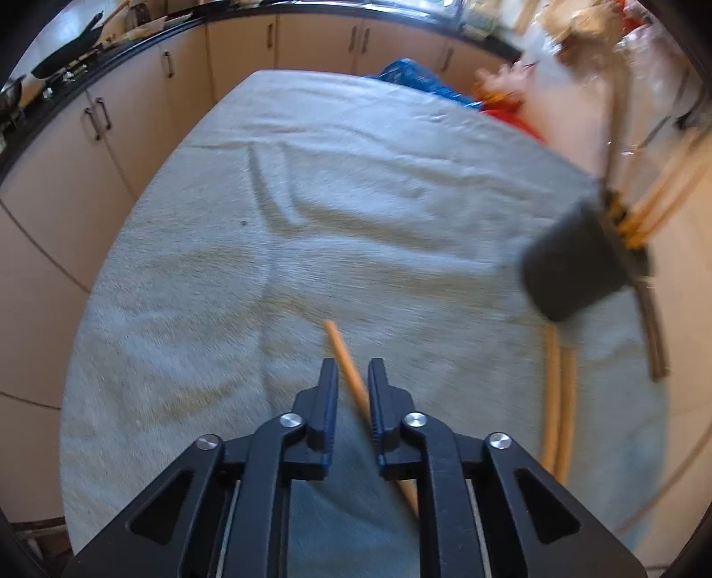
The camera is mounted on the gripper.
Can you tell how far the surface at (346, 394) is from the camera?

In camera coordinates, the surface at (346, 394) has a depth of 5.5 inches.

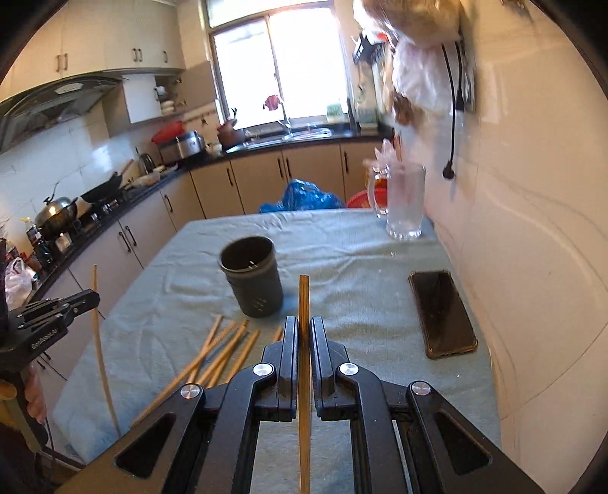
Can you tell how far the surface at (154, 225) is from the camera?

In camera coordinates, the surface at (154, 225) has a depth of 47.3 inches.

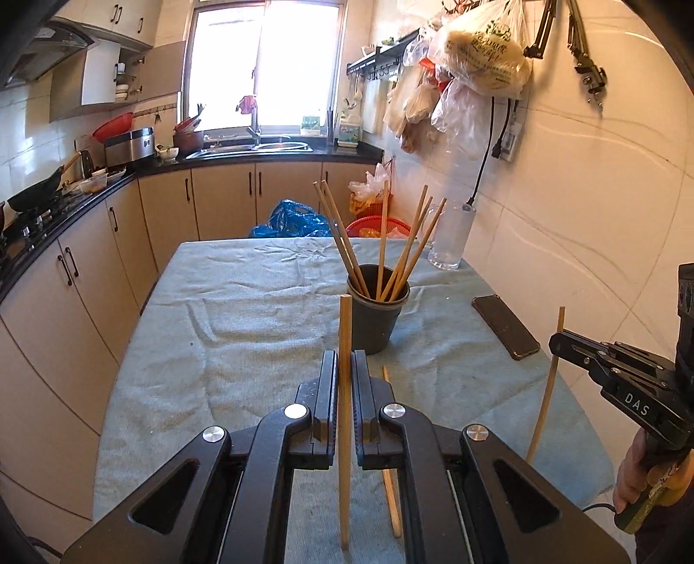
Can you tell how far the surface at (393, 112) is from the camera?

In camera coordinates, the surface at (393, 112) has a depth of 39.9 inches.

